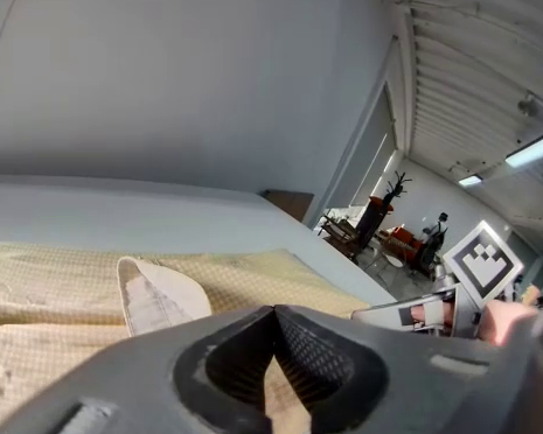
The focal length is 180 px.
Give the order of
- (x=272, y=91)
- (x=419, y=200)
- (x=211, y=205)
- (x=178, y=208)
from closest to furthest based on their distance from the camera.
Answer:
(x=178, y=208) < (x=211, y=205) < (x=272, y=91) < (x=419, y=200)

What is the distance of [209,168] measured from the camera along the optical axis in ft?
2.07

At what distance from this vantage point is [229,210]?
440mm

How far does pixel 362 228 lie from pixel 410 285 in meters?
1.64

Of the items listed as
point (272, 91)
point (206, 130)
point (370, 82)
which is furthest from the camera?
point (370, 82)

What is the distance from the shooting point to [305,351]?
72mm

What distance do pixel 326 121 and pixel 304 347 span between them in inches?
45.94

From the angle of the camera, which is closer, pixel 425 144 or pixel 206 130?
pixel 206 130

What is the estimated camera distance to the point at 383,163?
3.38m

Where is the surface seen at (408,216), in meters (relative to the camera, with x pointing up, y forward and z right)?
(0.031, 3.973, 3.612)

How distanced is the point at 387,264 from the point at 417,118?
297.8cm

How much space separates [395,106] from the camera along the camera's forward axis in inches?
79.28

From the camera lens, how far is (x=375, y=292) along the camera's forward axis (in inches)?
13.29

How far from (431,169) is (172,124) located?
5.52 metres

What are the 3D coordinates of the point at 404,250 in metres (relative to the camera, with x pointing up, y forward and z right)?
(-0.813, 3.709, 3.299)

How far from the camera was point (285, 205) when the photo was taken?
1098 millimetres

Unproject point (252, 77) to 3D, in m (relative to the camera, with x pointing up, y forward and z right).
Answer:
(0.507, 0.542, -0.068)

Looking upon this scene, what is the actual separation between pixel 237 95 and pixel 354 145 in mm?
1186

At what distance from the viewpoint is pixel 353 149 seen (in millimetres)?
1421

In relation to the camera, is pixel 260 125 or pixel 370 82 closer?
pixel 260 125

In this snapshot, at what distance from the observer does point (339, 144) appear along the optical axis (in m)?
1.25

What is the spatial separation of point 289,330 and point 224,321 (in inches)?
1.37

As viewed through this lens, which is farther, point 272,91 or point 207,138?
point 272,91
